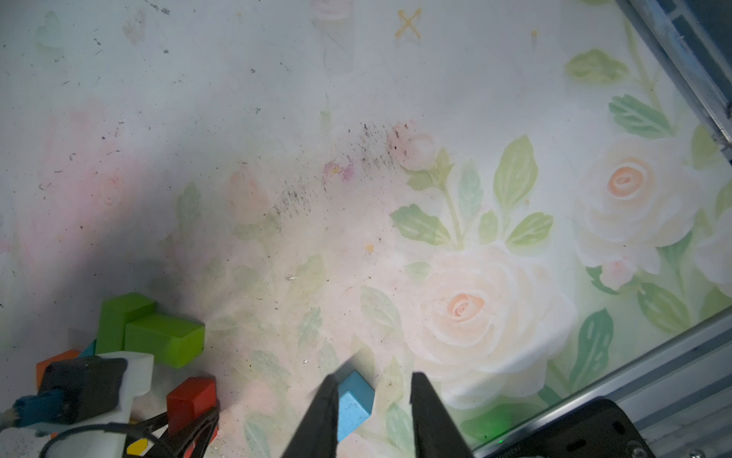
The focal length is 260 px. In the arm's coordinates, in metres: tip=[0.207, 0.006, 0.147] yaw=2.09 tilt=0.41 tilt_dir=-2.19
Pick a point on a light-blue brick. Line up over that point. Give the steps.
Light-blue brick: at (355, 400)
Going straight down, the gripper lands at: (396, 280)
Offset right in the image ≈ -0.031 m
Offset up in the image ≈ -0.091 m
Image right, in the arm's axes = (cos(yaw), sin(yaw)) = (cos(2.09), sin(2.09)) = (-0.496, 0.868)
Image up, in the arm's axes = (-sin(yaw), cos(yaw)) = (-0.868, -0.496)
Move = offset right · image right + offset up · image up = -0.031 · (-0.496, 0.868) + (-0.091) · (-0.868, -0.496) = (0.094, 0.018) m
Target = tip + move = (0.207, 0.006) + (0.094, 0.018) = (0.301, 0.024) m
Length of the move = √(0.094² + 0.018²) = 0.096 m
Lined up to begin with (within 0.02 m)? 0.096 ≥ 0.02, so no
